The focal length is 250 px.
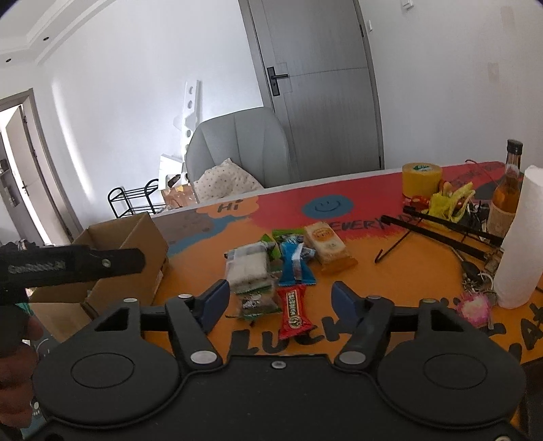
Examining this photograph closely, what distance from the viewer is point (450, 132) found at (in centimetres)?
82.4

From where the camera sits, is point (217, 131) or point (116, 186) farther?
point (116, 186)

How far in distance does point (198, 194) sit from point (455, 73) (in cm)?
115.4

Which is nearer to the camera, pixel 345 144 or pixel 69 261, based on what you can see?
pixel 69 261

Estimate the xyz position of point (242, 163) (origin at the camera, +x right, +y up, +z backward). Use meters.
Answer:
(-0.166, 0.279, -1.136)

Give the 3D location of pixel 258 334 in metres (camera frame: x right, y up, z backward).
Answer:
(-0.022, -0.120, -0.258)

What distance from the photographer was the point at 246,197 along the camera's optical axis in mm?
590

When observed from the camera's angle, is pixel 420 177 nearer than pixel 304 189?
Yes

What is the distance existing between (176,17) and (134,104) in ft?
2.807

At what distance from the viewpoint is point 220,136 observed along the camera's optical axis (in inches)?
43.27

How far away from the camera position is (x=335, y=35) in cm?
147.3

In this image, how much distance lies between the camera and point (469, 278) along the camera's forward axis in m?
0.233

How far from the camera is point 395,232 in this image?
35.5 cm

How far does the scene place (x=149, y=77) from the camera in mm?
1684

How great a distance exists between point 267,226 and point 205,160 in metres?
0.778

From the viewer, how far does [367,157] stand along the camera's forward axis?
6.396ft

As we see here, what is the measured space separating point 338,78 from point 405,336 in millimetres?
1916

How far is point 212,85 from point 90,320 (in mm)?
1963

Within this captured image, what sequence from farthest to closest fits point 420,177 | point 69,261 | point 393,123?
point 393,123, point 420,177, point 69,261

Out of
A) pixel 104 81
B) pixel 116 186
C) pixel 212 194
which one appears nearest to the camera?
pixel 212 194

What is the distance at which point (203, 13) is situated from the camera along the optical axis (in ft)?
4.630

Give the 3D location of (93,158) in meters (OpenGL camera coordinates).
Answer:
(-1.956, 0.691, -2.086)

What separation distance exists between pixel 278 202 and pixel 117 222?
1.046ft
